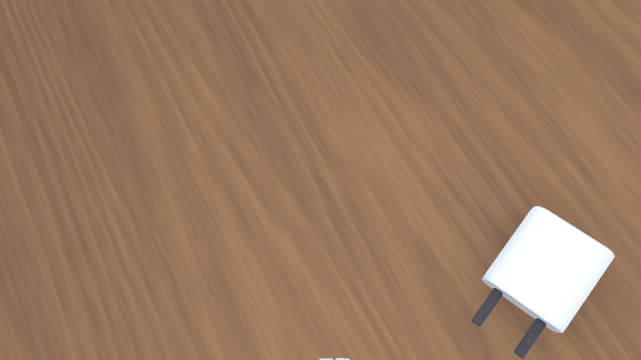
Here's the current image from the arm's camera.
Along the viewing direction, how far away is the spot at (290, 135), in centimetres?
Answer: Depth: 24.5 centimetres.
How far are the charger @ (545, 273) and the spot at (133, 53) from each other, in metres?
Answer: Close to 0.227 metres.
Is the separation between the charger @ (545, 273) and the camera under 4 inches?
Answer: No.
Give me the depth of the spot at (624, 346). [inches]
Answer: I'd estimate 7.8 inches.
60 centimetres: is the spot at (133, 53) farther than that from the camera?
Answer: No.
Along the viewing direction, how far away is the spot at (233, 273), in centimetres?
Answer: Estimated at 23.2 centimetres.
